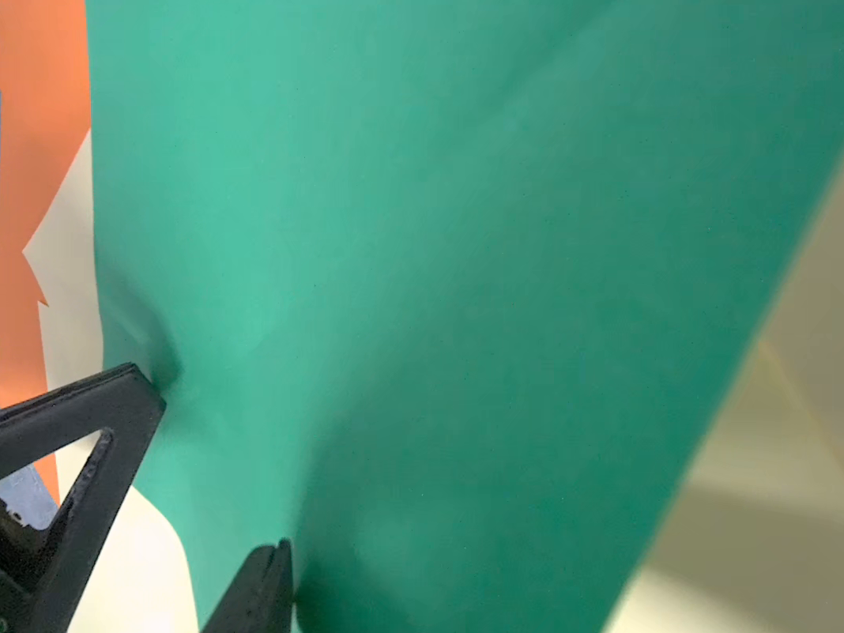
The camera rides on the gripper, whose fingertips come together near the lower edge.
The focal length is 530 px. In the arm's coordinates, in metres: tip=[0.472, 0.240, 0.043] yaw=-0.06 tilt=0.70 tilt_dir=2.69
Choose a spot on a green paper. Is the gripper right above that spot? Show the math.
Green paper: at (484, 76)
Spot straight below the gripper: (446, 514)
Offset right in the image ~ 0.010 m
Offset up in the image ~ 0.083 m
Image right, in the arm's axes = (cos(yaw), sin(yaw)) = (cos(-0.06), sin(-0.06)) = (0.998, -0.060)
Image up, in the arm's axes = (-sin(yaw), cos(yaw)) = (0.060, 0.998)
Move = offset right * image right + offset up * image up = 0.010 * (0.998, -0.060) + 0.083 * (0.060, 0.998) = (0.015, 0.082) m
Target = tip + move = (0.472, 0.240) + (0.015, 0.082) = (0.487, 0.322) m
Distance to move = sqrt(0.015**2 + 0.082**2) = 0.083 m
Lined up (within 0.02 m)? 0.083 >= 0.02, so no
